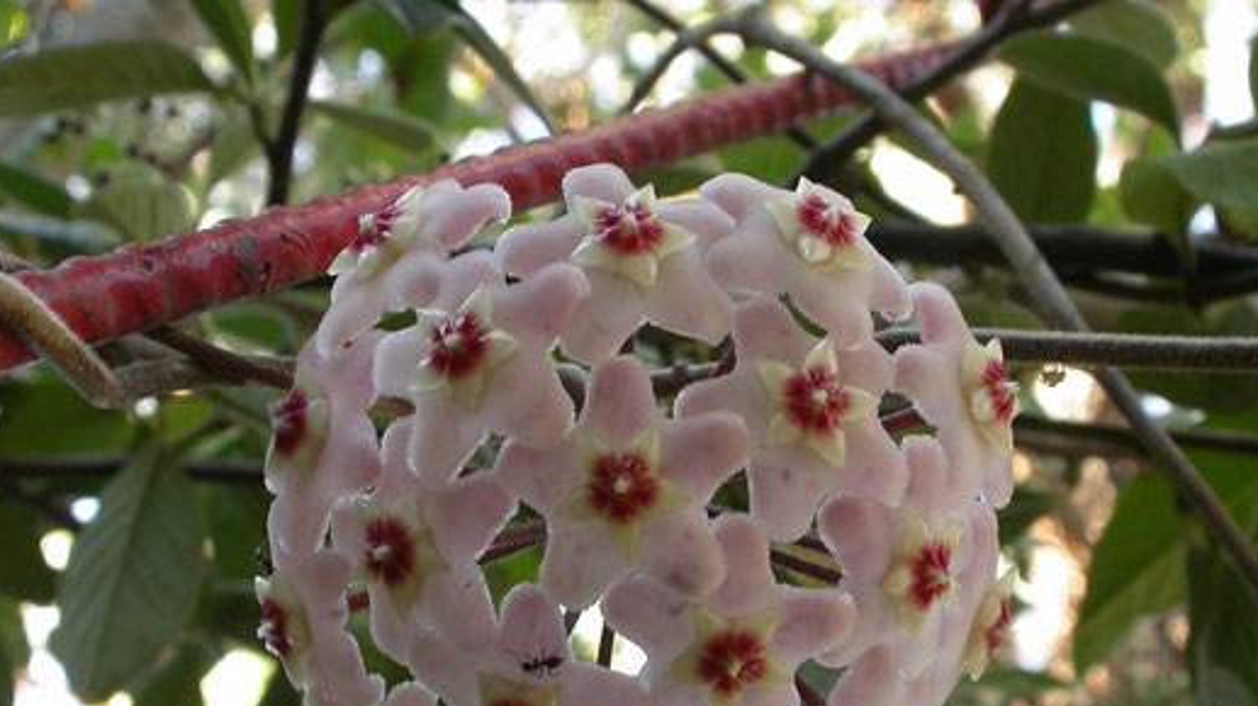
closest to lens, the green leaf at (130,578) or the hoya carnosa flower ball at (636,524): the hoya carnosa flower ball
